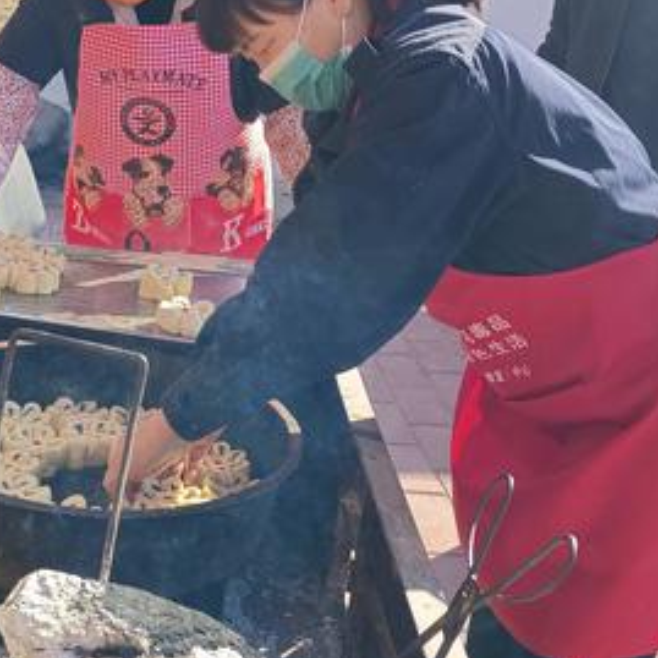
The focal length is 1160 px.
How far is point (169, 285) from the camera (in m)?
2.441
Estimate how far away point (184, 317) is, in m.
2.201
